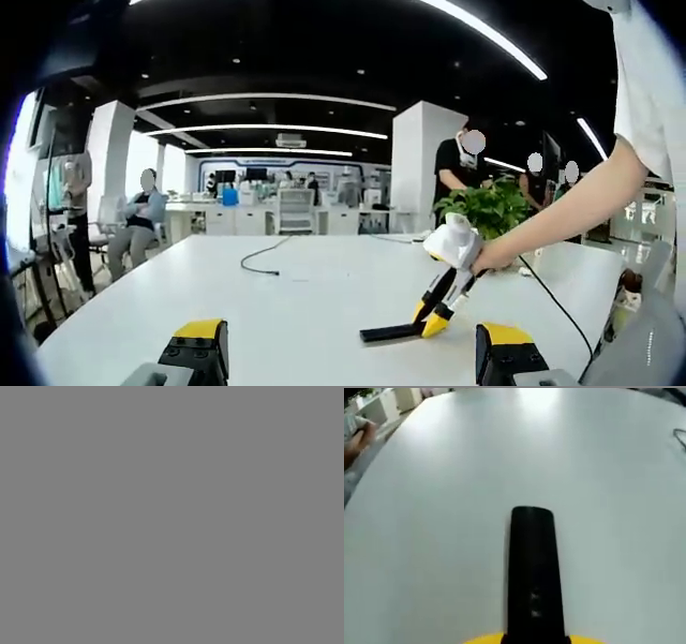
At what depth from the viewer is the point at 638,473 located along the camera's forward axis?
216 millimetres

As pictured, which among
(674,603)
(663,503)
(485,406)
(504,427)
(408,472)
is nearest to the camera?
(674,603)

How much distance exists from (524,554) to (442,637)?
3.56 inches

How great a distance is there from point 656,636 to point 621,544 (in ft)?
0.288

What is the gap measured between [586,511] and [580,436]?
158 millimetres

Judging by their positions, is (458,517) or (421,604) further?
(458,517)

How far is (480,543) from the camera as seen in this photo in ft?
0.558

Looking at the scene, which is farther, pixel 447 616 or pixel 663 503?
pixel 663 503

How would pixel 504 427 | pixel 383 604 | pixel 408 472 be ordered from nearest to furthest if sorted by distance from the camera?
pixel 383 604, pixel 408 472, pixel 504 427

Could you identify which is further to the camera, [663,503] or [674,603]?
[663,503]

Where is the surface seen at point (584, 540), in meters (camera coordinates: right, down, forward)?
(0.060, 0.021, 0.162)

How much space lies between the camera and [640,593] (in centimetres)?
12.5

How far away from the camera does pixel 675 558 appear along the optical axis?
5.43 inches

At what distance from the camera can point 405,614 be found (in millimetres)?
133

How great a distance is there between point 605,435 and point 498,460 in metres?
0.181

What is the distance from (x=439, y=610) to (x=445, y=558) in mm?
46

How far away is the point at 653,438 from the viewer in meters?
0.286

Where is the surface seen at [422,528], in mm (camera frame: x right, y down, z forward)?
(-97, 11, 188)

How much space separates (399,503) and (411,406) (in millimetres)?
4400

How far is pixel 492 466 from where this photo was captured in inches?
9.45

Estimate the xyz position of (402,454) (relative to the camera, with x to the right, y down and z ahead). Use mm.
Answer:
(-204, -117, 303)

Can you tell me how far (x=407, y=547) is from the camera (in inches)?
6.93

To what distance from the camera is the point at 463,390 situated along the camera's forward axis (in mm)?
560
